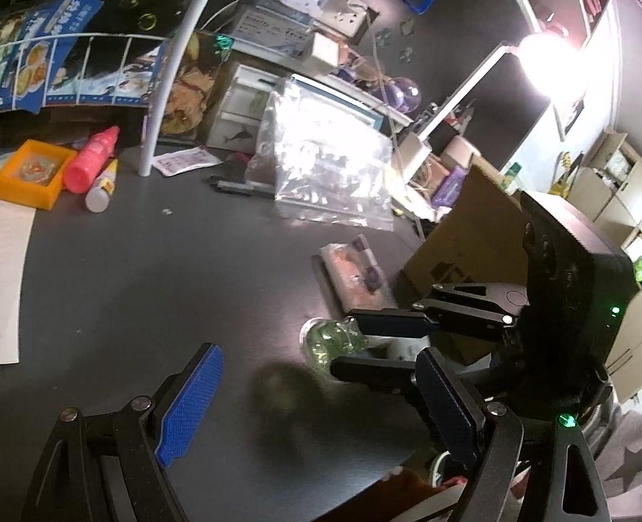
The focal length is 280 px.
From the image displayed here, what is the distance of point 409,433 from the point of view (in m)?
0.18

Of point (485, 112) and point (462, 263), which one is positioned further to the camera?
point (485, 112)

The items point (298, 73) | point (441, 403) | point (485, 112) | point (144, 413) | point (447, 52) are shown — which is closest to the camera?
point (144, 413)

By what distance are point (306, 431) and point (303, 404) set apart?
1.9 cm

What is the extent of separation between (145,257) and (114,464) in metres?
0.15

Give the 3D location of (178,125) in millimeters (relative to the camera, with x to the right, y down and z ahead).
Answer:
(-182, -178, 298)

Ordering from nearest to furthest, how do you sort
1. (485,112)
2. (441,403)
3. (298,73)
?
(441,403) → (298,73) → (485,112)

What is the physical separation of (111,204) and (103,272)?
7.9 centimetres

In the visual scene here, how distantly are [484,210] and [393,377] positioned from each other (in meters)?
0.20

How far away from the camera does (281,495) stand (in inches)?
4.52

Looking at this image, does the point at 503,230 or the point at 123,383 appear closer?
the point at 123,383

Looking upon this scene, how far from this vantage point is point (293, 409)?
0.16 metres

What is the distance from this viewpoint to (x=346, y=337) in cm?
17.7

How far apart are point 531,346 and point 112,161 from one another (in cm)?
37.9

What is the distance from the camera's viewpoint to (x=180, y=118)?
0.960ft

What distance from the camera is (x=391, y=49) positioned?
485mm

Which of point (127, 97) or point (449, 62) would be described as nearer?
point (127, 97)

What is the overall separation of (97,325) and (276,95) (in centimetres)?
30.2

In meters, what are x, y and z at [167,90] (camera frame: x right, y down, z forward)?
(-0.136, -0.155, 0.190)

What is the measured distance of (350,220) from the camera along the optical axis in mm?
373

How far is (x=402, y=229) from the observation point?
46.5 cm

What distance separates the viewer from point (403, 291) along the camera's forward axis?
1.065 feet

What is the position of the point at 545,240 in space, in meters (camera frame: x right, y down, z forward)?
(0.116, -0.012, 0.110)
